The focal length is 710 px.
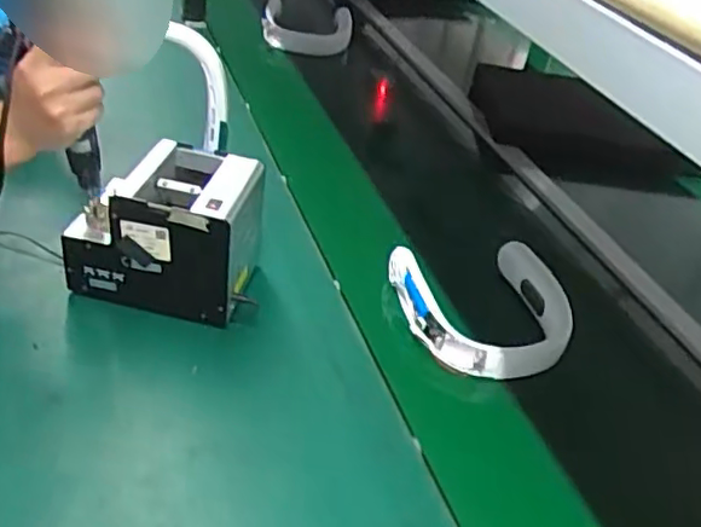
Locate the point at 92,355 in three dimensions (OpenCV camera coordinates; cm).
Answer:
(-25.6, 9.2, 70.9)

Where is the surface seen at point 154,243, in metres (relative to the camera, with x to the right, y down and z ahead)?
(-0.201, -0.020, 0.730)

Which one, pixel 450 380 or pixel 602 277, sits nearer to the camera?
pixel 450 380

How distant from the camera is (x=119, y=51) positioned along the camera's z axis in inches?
36.99

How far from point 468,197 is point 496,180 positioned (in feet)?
0.252

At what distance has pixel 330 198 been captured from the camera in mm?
1095

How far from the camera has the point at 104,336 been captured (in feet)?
2.404

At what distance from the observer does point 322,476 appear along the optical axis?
657 millimetres

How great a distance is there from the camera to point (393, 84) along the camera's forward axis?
247.3cm

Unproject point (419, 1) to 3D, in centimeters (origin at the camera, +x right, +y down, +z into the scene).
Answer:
(18.5, -69.7, 190.1)

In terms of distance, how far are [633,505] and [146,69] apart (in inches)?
44.68

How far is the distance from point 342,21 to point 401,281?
0.866 m

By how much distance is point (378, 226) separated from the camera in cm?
101.1

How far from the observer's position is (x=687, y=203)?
53.08 inches

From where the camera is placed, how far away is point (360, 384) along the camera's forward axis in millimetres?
760

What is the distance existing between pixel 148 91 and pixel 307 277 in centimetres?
33.2

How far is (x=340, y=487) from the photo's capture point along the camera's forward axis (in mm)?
649

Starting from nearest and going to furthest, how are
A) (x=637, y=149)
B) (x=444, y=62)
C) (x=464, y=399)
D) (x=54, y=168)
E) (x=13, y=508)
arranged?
1. (x=13, y=508)
2. (x=464, y=399)
3. (x=54, y=168)
4. (x=637, y=149)
5. (x=444, y=62)

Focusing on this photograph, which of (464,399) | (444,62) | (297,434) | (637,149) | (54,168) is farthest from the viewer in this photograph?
(444,62)

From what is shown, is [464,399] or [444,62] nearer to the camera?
[464,399]

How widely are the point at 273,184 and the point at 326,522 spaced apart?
538mm

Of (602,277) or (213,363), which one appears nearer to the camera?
(213,363)

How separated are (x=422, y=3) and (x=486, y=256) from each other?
0.754 metres
